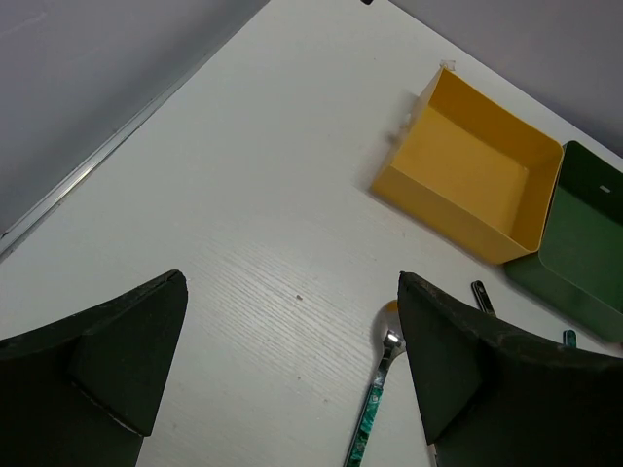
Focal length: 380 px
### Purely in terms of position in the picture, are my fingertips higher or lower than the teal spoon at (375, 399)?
Higher.

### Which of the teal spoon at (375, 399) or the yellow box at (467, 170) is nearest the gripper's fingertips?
The teal spoon.

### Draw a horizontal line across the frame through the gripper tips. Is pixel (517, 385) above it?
No.

